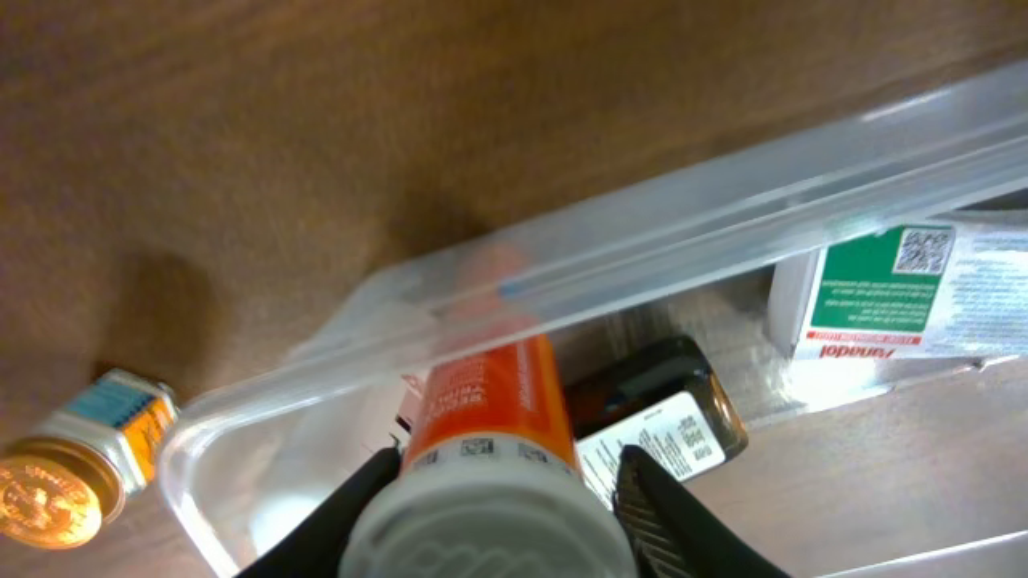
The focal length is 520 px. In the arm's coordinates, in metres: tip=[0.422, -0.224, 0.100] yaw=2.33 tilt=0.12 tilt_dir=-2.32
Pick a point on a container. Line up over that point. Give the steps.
Container: pixel (669, 251)
Where the gripper would land: (515, 286)
Gap right in the image ≈ 0.029 m
Gap up in the image ≈ 0.039 m
Image right, in the arm's axes = (cos(yaw), sin(yaw)) = (cos(2.33), sin(2.33)) = (-0.688, 0.725)
Image up, in the arm's axes = (-sin(yaw), cos(yaw)) = (-0.725, -0.688)
Move = gap right × image right + gap up × image up = 0.029 × (-0.688, 0.725) + 0.039 × (-0.725, -0.688) = (-0.048, -0.006) m
Target = tip + move = (0.422, -0.224) + (-0.048, -0.006) = (0.374, -0.230) m
Length of the move = √((-0.048)² + (-0.006)²) = 0.048 m
Lined up to begin with (within 0.02 m)? 0.048 ≥ 0.02, so no
